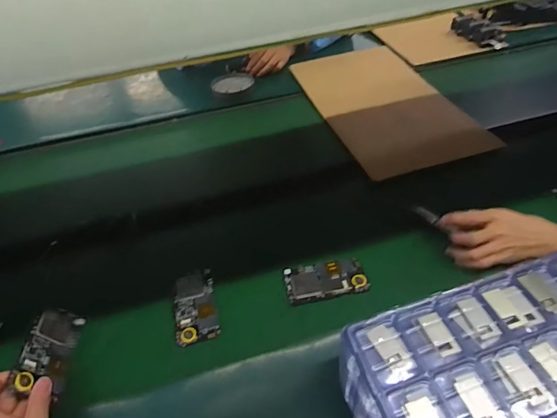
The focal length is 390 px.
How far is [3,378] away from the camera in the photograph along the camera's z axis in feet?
1.42

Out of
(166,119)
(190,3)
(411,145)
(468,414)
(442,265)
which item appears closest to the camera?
(190,3)

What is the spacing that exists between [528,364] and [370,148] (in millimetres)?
562

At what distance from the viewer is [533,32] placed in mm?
1179

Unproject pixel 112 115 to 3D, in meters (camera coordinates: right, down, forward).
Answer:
(-0.429, -0.239, 0.994)

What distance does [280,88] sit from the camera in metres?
1.03

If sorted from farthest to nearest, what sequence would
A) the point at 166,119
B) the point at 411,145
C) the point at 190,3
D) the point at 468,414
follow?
the point at 166,119
the point at 411,145
the point at 468,414
the point at 190,3

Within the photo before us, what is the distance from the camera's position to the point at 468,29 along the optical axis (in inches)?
45.28

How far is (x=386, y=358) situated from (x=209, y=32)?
0.32m

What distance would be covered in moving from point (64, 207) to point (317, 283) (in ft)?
1.64

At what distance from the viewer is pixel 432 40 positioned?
1.21m

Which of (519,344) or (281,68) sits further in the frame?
(281,68)

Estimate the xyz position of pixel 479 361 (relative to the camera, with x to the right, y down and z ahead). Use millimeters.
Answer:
(185, 140, 363)

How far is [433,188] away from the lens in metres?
0.75

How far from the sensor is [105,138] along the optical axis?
2.966 feet

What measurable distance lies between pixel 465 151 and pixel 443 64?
51.0cm

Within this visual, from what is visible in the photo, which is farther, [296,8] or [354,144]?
[354,144]

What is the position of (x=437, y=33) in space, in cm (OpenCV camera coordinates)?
(47.7, -52.9, 120.1)

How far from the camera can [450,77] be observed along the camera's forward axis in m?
1.19

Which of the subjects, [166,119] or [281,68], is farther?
[281,68]

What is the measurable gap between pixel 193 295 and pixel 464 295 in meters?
0.38

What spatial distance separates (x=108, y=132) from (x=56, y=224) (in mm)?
303

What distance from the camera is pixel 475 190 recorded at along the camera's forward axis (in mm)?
726
